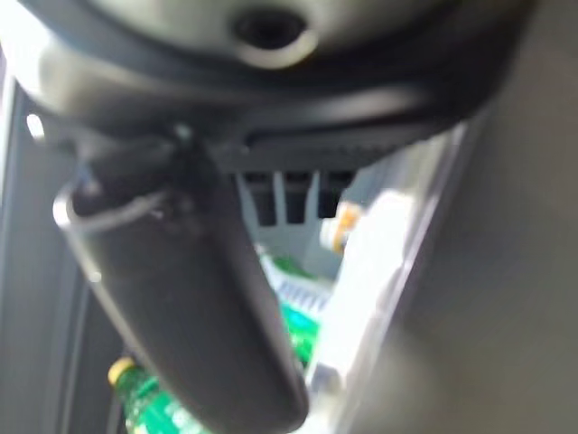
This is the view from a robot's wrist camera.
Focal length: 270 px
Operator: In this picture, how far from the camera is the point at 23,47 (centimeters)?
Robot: 4.0cm.
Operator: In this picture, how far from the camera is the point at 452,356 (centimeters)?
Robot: 12.0cm.
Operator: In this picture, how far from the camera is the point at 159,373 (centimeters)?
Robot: 6.5cm.
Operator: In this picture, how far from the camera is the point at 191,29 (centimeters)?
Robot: 4.1cm.
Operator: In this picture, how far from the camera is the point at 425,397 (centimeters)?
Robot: 12.2cm.
